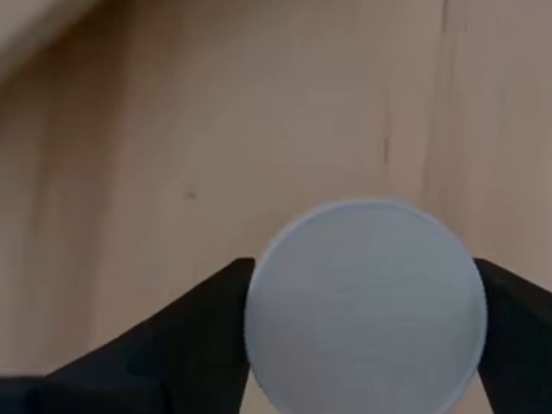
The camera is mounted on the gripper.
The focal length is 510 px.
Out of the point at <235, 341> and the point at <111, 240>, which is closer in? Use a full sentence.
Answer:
Measured from the camera, the closer of the point at <235, 341> and the point at <111, 240> is the point at <235, 341>.
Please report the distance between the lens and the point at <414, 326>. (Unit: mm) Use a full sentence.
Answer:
The point at <414, 326> sits 91 millimeters from the camera.
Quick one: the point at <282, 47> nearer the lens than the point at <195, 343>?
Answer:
No.
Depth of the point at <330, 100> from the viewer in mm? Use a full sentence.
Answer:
Measured from the camera, the point at <330, 100> is 178 millimeters away.
